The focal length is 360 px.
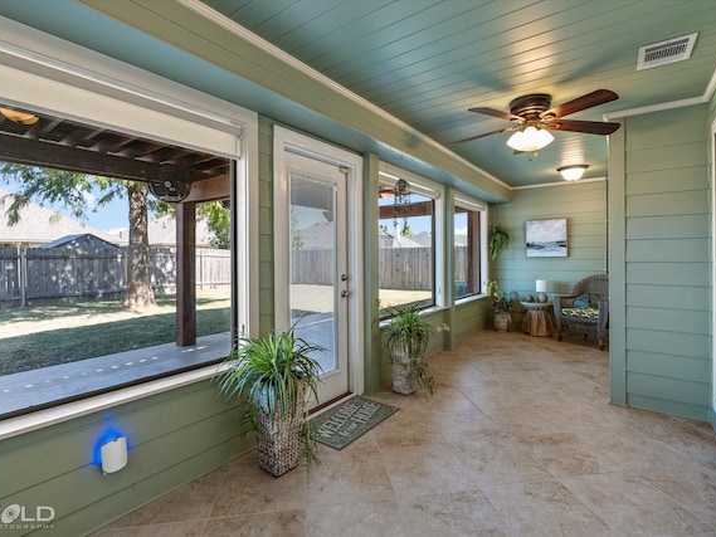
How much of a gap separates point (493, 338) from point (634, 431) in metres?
2.84

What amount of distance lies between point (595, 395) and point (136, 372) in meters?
3.57

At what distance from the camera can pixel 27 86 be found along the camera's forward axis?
1.54 metres

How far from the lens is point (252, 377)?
2.05m

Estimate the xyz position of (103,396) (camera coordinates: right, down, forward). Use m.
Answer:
(-1.25, 0.63, 1.81)

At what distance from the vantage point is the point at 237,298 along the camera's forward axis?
7.82ft

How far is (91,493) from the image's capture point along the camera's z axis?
67.5 inches

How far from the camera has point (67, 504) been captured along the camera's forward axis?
165 centimetres

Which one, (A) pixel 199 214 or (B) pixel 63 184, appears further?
(A) pixel 199 214

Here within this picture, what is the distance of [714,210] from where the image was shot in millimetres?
2492

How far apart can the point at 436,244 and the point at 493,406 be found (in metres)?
2.32

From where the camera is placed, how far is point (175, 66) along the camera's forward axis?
1.78 m

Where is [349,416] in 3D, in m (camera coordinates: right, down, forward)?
(-0.06, 1.17, 2.83)

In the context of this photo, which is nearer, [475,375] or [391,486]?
[391,486]

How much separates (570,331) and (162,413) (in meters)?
5.59

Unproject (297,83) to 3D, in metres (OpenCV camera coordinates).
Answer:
(-0.37, -1.14, 2.22)

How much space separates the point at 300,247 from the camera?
2850mm

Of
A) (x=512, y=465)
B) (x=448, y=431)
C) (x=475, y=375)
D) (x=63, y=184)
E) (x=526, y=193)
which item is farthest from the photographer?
(x=526, y=193)

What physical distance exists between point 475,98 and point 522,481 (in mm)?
2583

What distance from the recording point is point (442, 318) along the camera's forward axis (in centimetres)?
469

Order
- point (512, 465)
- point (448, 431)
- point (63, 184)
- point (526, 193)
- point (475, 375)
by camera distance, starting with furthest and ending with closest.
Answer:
point (526, 193) → point (475, 375) → point (448, 431) → point (512, 465) → point (63, 184)

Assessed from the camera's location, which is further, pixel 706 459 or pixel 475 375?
pixel 475 375

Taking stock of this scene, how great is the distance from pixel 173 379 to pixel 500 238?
5388 millimetres
